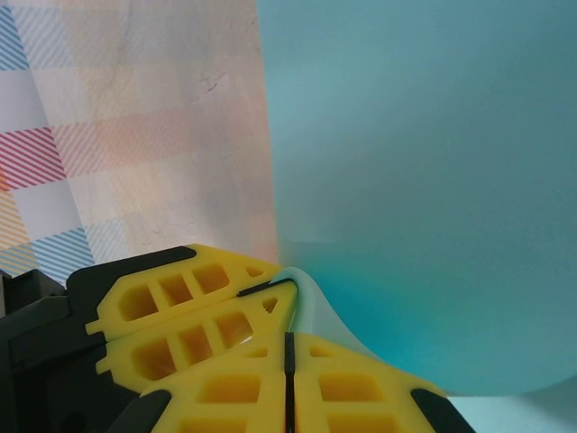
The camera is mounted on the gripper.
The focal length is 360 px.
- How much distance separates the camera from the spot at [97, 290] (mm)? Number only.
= 105
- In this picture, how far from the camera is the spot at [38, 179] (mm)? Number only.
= 578
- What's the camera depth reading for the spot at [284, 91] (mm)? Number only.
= 107
